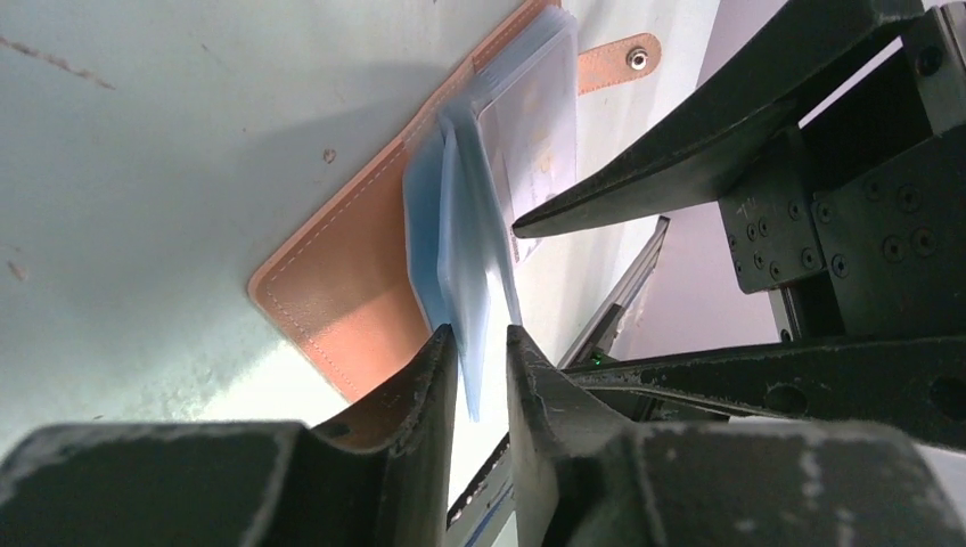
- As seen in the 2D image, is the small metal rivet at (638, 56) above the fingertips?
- Yes
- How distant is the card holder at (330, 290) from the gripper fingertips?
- 1.8 inches
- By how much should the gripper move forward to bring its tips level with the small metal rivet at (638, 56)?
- 5.8 inches
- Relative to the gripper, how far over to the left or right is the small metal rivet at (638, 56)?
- Right: 3.0 inches
